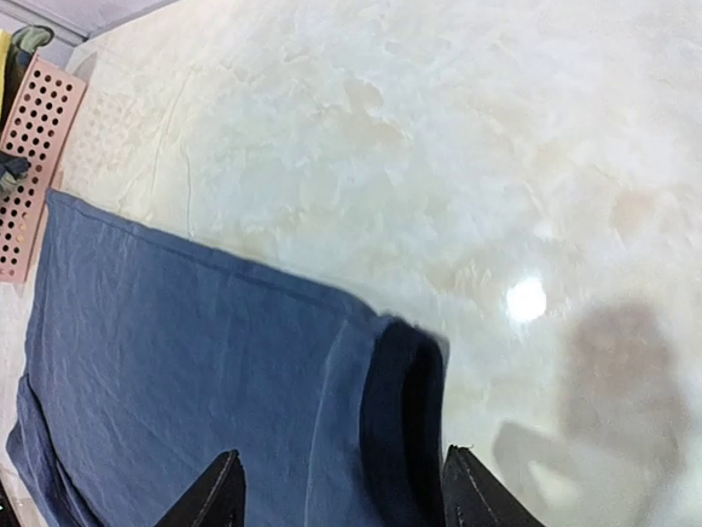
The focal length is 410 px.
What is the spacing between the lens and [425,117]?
0.570ft

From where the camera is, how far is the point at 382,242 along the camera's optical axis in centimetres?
17.5

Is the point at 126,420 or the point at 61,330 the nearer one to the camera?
the point at 126,420

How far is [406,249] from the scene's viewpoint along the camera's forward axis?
0.555 feet

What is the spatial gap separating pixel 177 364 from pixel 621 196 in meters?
0.24

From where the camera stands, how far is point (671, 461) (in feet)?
0.34

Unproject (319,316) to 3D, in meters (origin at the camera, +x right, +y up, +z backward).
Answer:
(-0.014, -0.023, -0.182)

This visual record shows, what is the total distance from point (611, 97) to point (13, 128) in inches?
21.07

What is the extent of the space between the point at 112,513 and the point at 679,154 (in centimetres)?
41.6

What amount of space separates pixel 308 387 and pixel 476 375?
7.5cm

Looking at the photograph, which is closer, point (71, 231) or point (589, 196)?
point (589, 196)

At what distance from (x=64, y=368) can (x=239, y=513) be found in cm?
33.5

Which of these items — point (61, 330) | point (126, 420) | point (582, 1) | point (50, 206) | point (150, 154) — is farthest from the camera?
point (50, 206)

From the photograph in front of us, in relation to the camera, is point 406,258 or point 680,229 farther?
point 406,258

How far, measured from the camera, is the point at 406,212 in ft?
0.56

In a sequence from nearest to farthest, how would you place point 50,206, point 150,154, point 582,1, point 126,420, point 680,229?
point 680,229 → point 582,1 → point 126,420 → point 150,154 → point 50,206

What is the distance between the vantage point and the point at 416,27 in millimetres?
184

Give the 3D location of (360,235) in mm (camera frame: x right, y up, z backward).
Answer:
(4, 12, -181)

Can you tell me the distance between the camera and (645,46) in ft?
0.41

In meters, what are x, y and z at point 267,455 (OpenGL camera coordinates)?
(-0.040, -0.094, -0.185)

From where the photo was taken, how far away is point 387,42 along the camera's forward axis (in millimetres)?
191

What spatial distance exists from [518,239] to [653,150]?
0.216ft

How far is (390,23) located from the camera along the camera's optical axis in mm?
192
